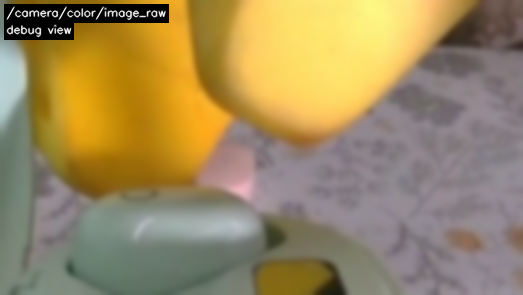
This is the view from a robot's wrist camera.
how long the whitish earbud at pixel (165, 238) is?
0.8 inches
